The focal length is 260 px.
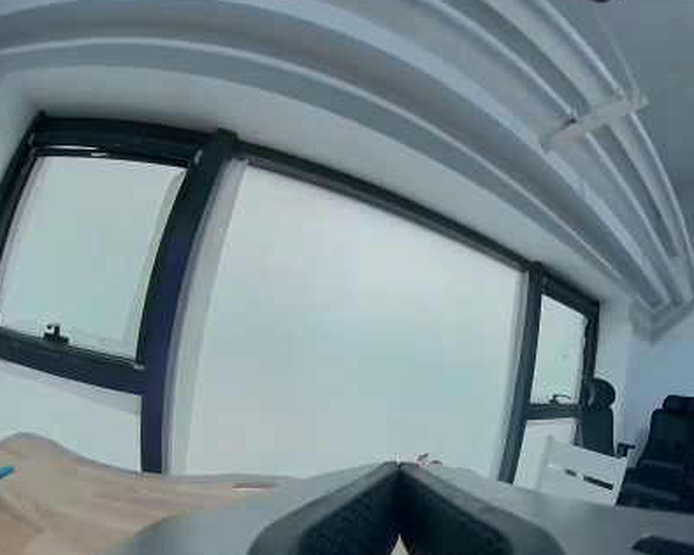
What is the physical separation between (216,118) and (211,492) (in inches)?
43.88

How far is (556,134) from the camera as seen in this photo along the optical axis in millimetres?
764

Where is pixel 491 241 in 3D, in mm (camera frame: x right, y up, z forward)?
(730, 211, 1262)

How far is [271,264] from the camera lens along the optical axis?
1.000m

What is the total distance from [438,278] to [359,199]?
0.499 metres

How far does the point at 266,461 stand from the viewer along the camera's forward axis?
0.838 meters

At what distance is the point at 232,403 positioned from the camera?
861 mm

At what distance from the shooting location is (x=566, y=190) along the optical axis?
1017mm

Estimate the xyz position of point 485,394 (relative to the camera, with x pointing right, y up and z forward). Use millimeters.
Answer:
(715, -588, 1152)

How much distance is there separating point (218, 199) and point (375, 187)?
606 millimetres

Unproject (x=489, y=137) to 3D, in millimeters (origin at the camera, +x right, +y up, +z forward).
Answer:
(543, 590, 953)

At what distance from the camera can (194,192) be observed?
0.871 metres

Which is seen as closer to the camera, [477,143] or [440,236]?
[477,143]

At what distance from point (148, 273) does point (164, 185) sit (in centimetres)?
31.6

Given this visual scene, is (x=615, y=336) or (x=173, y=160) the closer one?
(x=173, y=160)

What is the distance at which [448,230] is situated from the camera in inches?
47.04

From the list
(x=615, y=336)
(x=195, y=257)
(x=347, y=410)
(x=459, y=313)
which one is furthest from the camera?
(x=615, y=336)

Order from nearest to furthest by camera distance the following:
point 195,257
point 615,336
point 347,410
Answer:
point 195,257 → point 347,410 → point 615,336

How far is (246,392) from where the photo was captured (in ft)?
2.894

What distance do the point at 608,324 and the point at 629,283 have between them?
351 millimetres

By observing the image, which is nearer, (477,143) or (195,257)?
(195,257)

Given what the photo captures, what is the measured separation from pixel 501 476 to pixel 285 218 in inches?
65.65

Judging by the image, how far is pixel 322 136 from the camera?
89.8cm
